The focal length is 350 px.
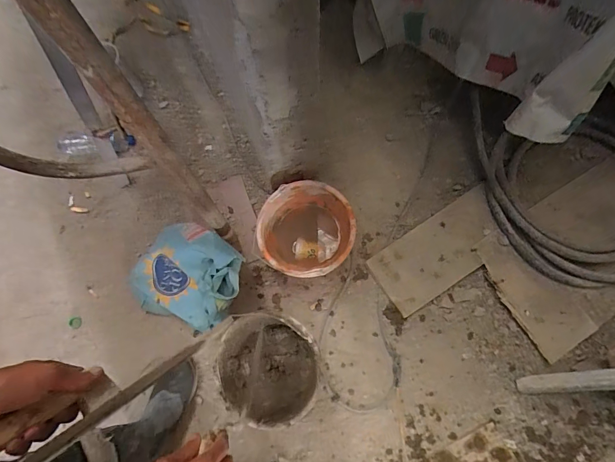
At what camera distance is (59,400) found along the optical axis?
39.9 cm

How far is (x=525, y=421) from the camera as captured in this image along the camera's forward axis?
911mm

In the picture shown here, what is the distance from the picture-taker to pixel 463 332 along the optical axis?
98.5 centimetres

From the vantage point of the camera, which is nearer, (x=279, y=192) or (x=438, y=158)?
(x=279, y=192)

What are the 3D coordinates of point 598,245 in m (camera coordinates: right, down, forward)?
(0.833, 0.042, 1.008)

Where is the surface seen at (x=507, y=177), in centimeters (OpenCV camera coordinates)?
(62.8, -16.8, 110.8)

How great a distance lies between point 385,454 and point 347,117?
3.380 feet

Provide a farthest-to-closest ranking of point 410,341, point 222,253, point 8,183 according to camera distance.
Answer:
point 8,183 > point 410,341 > point 222,253

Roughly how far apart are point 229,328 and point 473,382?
26.11 inches

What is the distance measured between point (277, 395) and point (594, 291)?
0.926 m

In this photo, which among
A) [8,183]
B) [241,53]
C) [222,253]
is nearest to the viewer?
[241,53]

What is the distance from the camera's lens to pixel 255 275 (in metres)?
1.022

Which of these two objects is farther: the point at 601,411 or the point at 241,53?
the point at 601,411

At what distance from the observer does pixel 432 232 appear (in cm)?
104.8

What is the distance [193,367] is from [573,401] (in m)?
1.008

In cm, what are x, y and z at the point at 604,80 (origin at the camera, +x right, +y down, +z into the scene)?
(59.5, -30.0, 70.6)

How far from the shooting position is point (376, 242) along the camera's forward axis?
1.066 m

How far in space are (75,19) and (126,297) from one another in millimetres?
811

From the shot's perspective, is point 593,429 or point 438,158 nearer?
point 593,429

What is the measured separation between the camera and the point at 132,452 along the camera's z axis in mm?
754

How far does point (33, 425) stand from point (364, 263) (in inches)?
31.92

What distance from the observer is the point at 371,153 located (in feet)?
3.940

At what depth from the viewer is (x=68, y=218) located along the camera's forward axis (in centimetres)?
110.3
